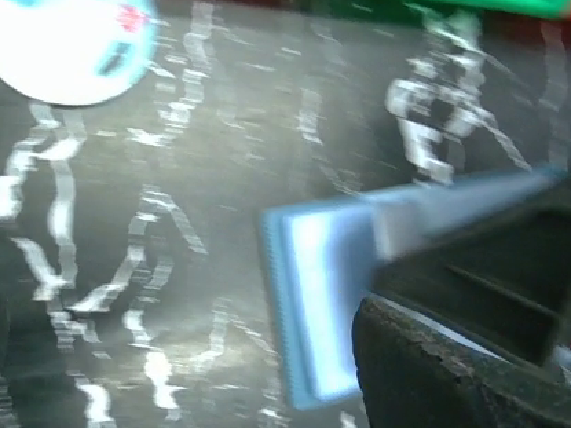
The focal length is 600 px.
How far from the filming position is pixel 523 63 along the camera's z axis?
0.366m

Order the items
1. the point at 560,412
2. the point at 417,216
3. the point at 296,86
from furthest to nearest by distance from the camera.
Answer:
the point at 417,216 → the point at 296,86 → the point at 560,412

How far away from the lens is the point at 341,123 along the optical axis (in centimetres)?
32.5

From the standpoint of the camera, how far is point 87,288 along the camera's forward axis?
0.902ft

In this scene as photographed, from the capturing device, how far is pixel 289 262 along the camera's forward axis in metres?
0.311

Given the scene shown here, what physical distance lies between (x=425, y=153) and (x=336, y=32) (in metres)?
0.081

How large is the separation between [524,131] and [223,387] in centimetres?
22.3

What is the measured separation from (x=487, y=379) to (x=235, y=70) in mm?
238

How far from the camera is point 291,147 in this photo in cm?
31.4

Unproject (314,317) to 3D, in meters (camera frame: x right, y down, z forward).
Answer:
(0.014, 0.054, 0.315)

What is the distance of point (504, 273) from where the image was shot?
0.817 feet

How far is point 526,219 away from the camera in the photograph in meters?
0.241

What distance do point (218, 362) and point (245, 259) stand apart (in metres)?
0.054

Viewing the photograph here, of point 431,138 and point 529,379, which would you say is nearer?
point 529,379

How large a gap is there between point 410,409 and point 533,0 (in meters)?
0.278

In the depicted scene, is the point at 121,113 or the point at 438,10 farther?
the point at 438,10

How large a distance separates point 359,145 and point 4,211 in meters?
0.185

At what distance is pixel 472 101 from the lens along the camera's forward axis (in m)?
0.353

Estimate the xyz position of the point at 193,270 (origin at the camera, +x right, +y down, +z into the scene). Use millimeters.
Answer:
(-46, 28, 294)

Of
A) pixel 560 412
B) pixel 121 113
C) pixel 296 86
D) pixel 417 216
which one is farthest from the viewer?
pixel 417 216

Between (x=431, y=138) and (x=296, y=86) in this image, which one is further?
(x=431, y=138)

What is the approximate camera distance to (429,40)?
34.5 centimetres

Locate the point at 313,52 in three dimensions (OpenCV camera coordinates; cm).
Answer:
(1.3, -8.4, 32.0)
